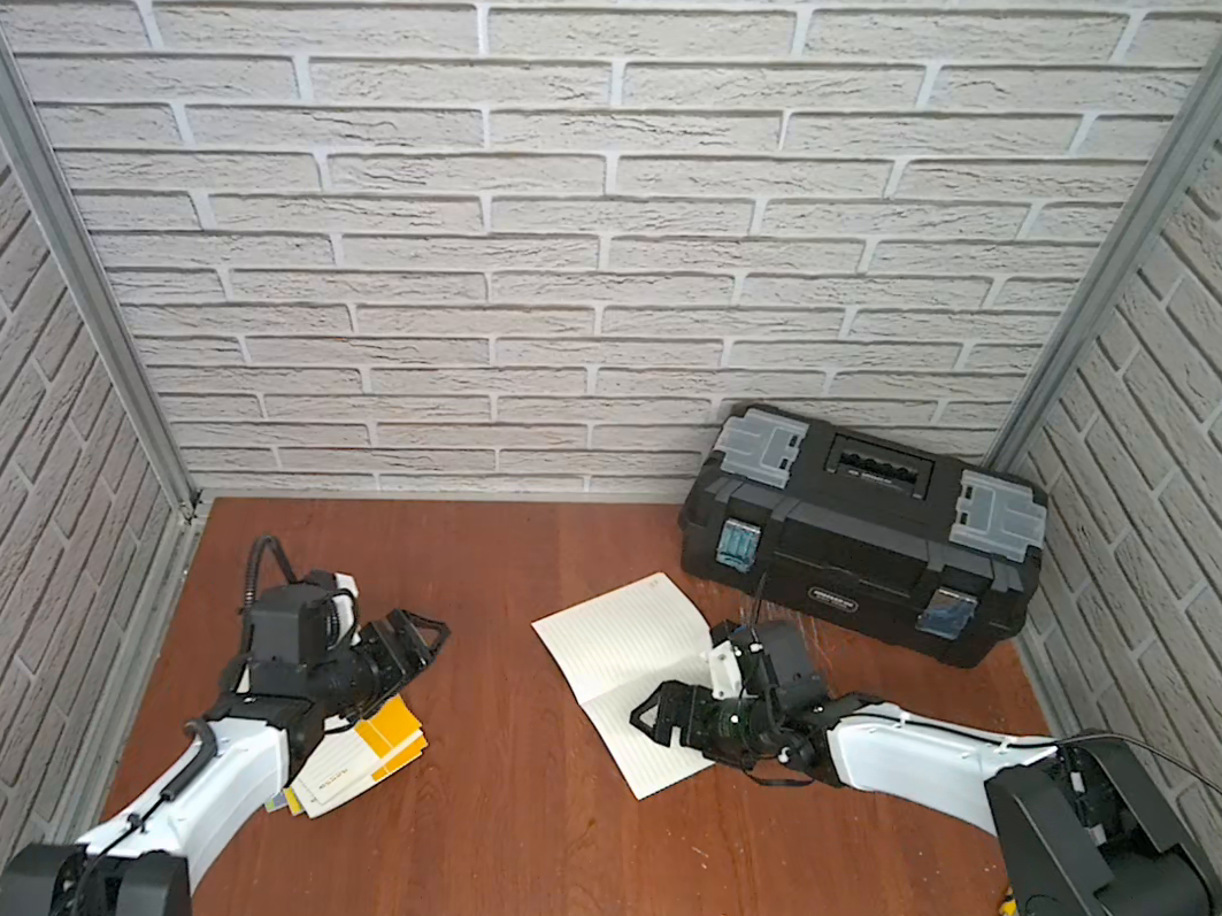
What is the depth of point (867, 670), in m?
1.052
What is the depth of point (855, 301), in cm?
102.7
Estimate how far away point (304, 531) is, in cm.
119.9
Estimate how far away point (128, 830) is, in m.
0.481
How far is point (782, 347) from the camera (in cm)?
108.4
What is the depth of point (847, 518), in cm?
97.6
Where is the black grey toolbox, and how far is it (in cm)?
(940, 554), 94.4 cm
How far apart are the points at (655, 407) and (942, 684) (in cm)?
51.8
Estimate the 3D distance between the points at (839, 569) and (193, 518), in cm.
90.9
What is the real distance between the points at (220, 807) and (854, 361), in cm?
94.5
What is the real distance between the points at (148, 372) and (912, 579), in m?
0.995
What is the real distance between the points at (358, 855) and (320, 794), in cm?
7.7
